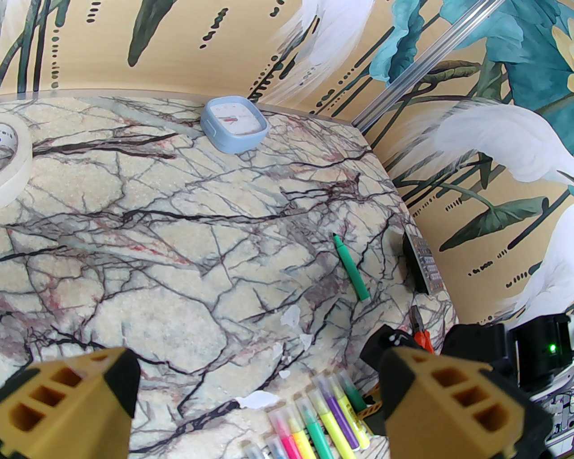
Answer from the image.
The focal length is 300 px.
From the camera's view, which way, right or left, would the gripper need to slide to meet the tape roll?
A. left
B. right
A.

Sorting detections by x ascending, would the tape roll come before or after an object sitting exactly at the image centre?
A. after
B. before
B.

